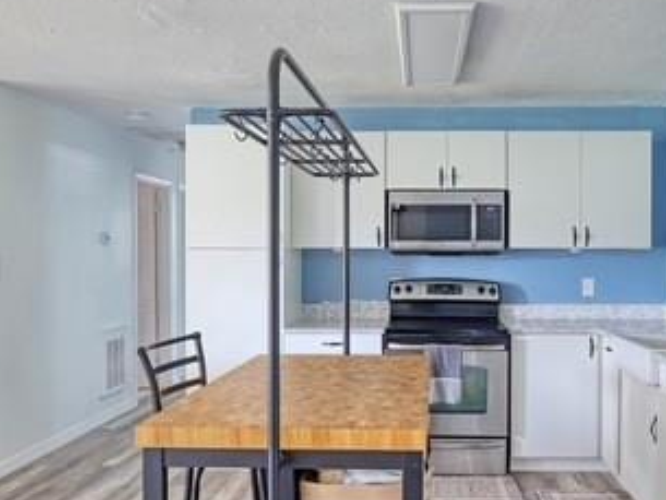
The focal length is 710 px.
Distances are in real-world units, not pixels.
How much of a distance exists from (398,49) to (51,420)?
3.38 meters

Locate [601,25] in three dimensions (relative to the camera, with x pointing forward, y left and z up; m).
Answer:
(2.96, -1.17, 0.98)

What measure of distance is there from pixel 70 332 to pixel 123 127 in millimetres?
1766

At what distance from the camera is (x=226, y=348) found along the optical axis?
4.54 m

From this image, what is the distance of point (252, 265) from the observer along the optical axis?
14.9 feet

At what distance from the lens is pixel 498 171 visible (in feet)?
14.5

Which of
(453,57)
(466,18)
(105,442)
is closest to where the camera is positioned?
(466,18)

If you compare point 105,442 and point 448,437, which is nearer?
point 448,437

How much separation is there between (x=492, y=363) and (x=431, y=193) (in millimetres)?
1141

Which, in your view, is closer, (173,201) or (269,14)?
(269,14)

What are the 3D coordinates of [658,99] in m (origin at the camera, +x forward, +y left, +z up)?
(4.39, -2.12, 0.98)

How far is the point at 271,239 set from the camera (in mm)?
1621

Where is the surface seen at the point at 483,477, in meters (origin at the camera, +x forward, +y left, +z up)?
(4.10, -0.90, -1.35)

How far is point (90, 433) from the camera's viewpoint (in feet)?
17.4

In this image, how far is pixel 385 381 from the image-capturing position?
87.4 inches

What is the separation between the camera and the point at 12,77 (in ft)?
14.0

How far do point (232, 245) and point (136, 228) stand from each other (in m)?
1.92

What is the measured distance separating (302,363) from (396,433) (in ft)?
3.43

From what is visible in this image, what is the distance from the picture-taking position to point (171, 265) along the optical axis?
7.32 meters

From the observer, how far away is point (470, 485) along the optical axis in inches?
156

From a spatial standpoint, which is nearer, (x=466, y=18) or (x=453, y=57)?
(x=466, y=18)

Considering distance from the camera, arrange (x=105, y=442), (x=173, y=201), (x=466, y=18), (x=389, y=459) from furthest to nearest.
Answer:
1. (x=173, y=201)
2. (x=105, y=442)
3. (x=466, y=18)
4. (x=389, y=459)

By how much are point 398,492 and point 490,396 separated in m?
2.58
